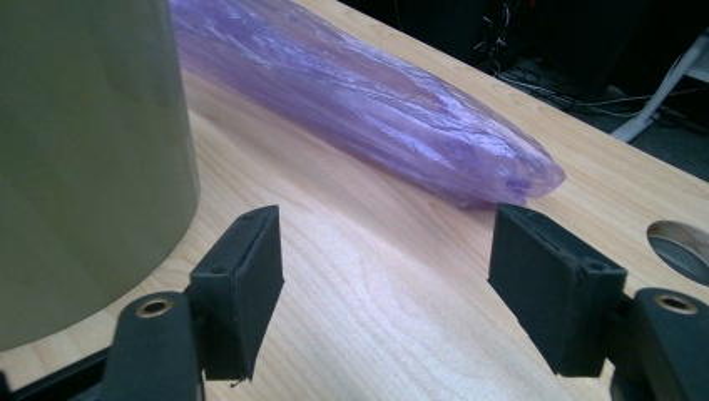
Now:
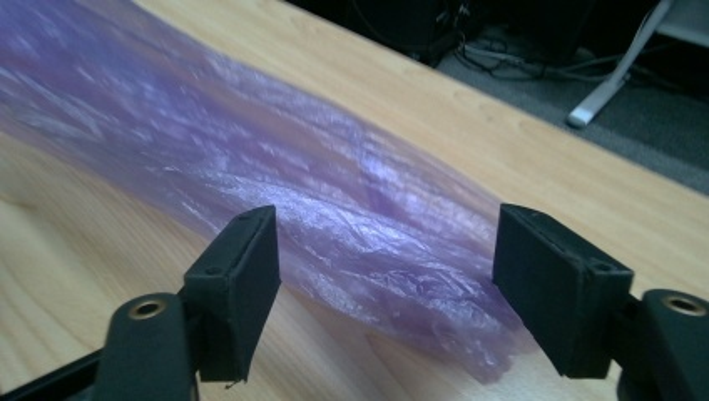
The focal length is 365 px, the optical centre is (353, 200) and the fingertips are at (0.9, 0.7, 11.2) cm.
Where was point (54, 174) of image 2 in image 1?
[226, 104]
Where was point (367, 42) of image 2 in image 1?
[427, 46]
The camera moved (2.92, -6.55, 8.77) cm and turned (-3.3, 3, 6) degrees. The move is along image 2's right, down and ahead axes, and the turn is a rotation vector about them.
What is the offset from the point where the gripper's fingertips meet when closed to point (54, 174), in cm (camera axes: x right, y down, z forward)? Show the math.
Match in image 1: (226, 104)
Lens distortion: small
Corrected for the turn = (226, 104) rotated by (3.3, -3, -6) degrees = (191, 94)
Disparity in x = 191 − 54 = 137 px
Pixels from centre = 191 − 353 = -162 px
Depth = (focal length × move right − pixels from centre × move ahead) ÷ disparity = (365 × 2.92 − (-162) × 8.77) ÷ 137 = (1065.8 − (-1420.74)) ÷ 137 = 2486.54 ÷ 137 = 18.1 cm
Right of the camera ≈ -15.0 cm
Down from the camera ≈ -1.3 cm
From the fingertips = (right, down, depth) − fingertips = (-15.0, -1.3, 18.1) − (0.9, 0.7, 11.2) = (-15.9, -2.0, 6.9) cm
If I closed now, would that point be between the fingertips? no
